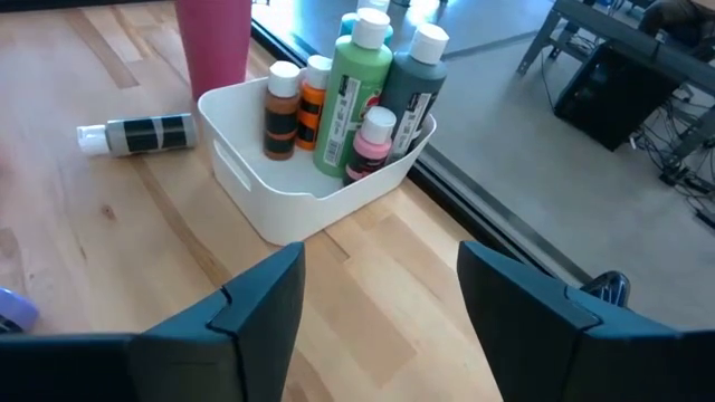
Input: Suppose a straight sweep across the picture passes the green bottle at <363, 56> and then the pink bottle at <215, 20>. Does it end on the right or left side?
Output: left
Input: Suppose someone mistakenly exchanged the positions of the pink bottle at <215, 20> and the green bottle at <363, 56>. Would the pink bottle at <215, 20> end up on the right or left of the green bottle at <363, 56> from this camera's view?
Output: right
